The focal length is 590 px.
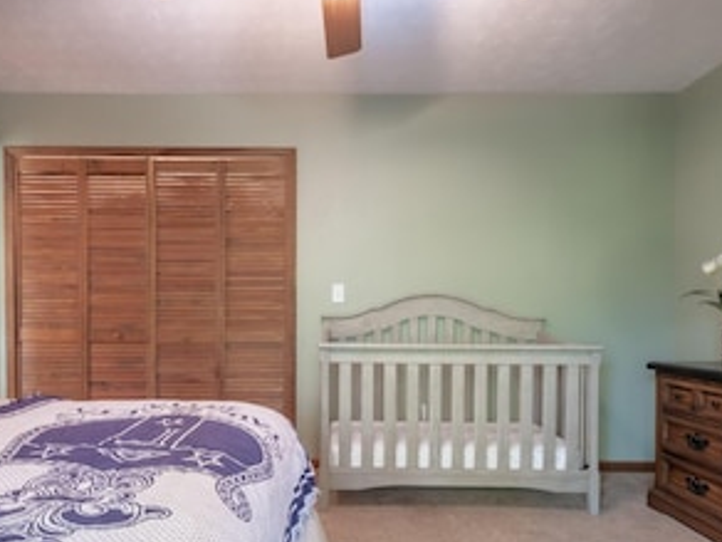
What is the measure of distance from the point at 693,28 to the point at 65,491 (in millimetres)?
3221

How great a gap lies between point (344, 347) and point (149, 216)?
5.06 feet

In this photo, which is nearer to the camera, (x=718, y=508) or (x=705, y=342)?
(x=718, y=508)

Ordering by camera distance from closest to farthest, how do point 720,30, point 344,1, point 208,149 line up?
1. point 344,1
2. point 720,30
3. point 208,149

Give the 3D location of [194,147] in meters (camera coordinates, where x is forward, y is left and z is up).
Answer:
(3.59, 1.04, 0.73)

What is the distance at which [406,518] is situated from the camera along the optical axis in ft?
8.93

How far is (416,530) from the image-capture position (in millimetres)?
2564

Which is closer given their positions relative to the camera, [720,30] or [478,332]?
[720,30]

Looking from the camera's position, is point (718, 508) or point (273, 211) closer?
point (718, 508)

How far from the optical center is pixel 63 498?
0.84m

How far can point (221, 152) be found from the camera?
3596 mm

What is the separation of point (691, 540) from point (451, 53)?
2.53m

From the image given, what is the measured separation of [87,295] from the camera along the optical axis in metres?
3.51

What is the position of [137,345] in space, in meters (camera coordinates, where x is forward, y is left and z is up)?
(3.51, 1.41, -0.48)

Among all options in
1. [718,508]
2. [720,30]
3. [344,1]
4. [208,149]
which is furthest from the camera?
[208,149]

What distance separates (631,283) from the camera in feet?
12.1

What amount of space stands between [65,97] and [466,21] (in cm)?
238

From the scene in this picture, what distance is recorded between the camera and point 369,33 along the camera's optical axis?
114 inches

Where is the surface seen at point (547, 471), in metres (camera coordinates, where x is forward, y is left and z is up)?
(2.80, -0.88, -0.98)

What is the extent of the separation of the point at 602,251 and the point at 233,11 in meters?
2.48

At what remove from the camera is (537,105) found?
372cm

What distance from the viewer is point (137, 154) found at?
357cm

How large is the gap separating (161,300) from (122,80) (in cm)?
128
